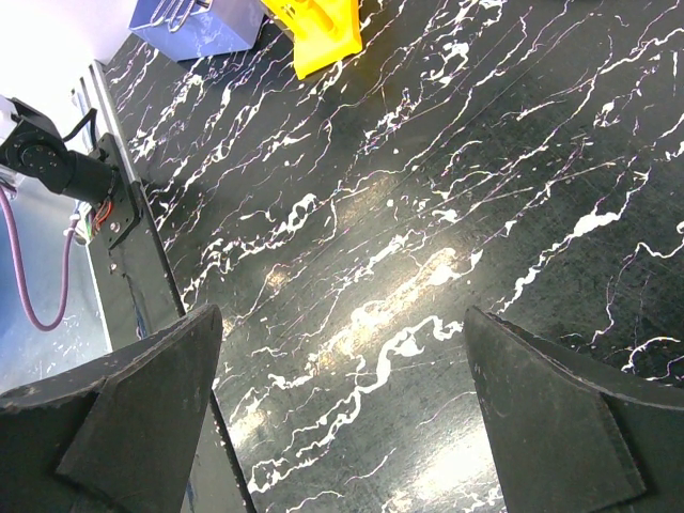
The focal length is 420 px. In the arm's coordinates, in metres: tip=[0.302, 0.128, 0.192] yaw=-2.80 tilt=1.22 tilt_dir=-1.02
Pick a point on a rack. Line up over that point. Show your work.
Rack: pixel (320, 27)
Where the gripper would land: (468, 351)
Offset right in the picture ≈ -0.106 m
Offset up in the picture ≈ 0.317 m
Picture right, in the arm's axes = (cos(yaw), sin(yaw)) = (cos(-2.80), sin(-2.80)) = (-0.942, -0.335)
Picture up, in the arm's axes = (-sin(yaw), cos(yaw)) = (0.335, -0.942)
Move = offset right × picture right + offset up × picture up = -0.106 × (-0.942, -0.335) + 0.317 × (0.335, -0.942) = (0.206, -0.263) m
Target = tip + move = (0.302, 0.128) + (0.206, -0.263) = (0.508, -0.135) m
Length of the move = √(0.206² + (-0.263)²) = 0.334 m
Lined up before moving (within 0.02 m)? 0.334 ≥ 0.02, so no
